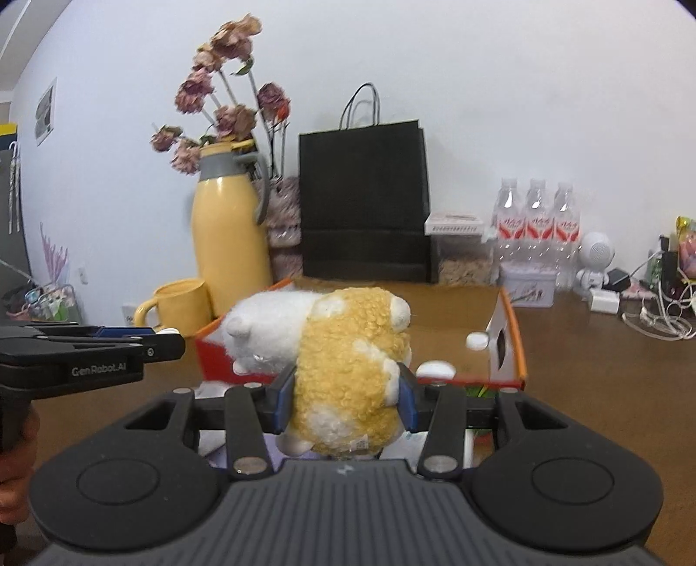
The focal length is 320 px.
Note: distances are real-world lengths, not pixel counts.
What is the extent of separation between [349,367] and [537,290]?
0.516 metres

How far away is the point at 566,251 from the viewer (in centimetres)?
54.7

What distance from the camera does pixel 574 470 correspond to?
0.044 metres

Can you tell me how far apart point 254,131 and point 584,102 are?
0.753 metres

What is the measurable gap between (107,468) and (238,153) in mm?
582

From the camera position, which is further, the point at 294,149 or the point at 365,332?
the point at 294,149

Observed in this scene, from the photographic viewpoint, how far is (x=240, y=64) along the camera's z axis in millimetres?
671

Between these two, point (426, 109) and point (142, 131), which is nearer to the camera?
point (426, 109)

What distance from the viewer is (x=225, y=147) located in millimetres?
505

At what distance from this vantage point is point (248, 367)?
178mm

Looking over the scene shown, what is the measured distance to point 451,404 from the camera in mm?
83

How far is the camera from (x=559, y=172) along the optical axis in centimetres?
53.9

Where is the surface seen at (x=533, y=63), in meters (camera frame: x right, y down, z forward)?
(0.394, -0.479, 0.474)

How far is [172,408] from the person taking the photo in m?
0.078

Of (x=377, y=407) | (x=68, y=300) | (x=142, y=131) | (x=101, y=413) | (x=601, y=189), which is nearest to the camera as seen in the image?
(x=377, y=407)

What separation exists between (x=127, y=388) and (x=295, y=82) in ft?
2.374

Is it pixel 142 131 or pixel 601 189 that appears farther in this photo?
pixel 142 131

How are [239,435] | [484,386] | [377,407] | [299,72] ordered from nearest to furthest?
[239,435] → [377,407] → [484,386] → [299,72]

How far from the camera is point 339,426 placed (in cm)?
11.2

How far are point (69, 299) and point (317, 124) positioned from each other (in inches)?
64.05

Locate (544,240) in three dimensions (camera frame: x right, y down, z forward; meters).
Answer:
(0.392, -0.099, 0.554)

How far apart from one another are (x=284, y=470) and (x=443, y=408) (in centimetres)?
4.7
